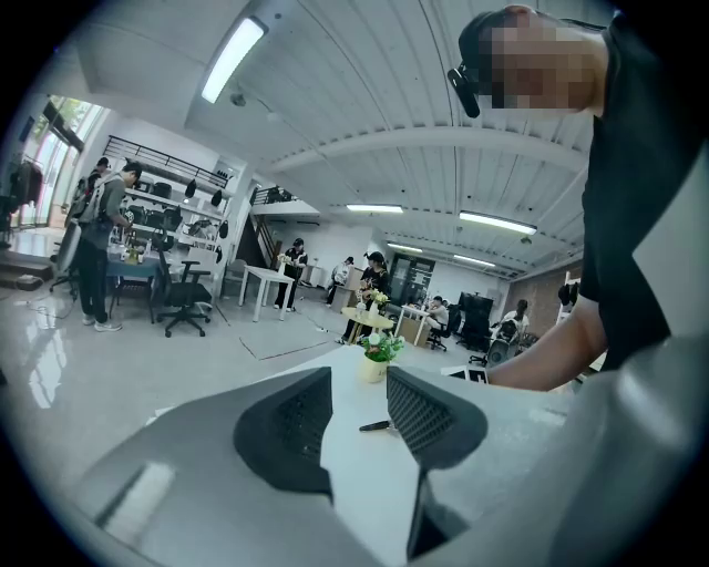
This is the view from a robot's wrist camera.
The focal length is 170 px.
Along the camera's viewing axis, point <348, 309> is 185 cm out.
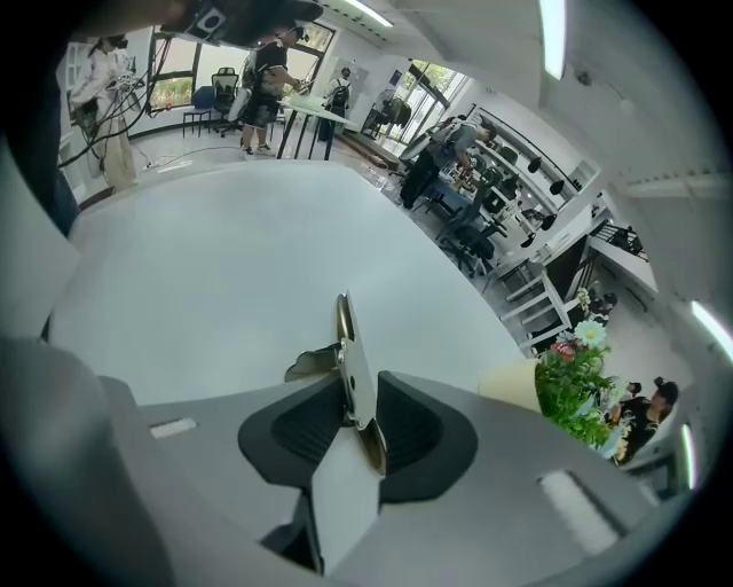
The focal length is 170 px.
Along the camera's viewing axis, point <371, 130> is 402 cm out.
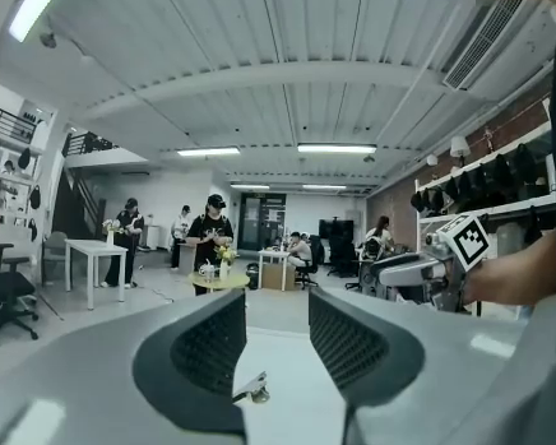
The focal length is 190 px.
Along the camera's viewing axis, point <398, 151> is 330 cm out.
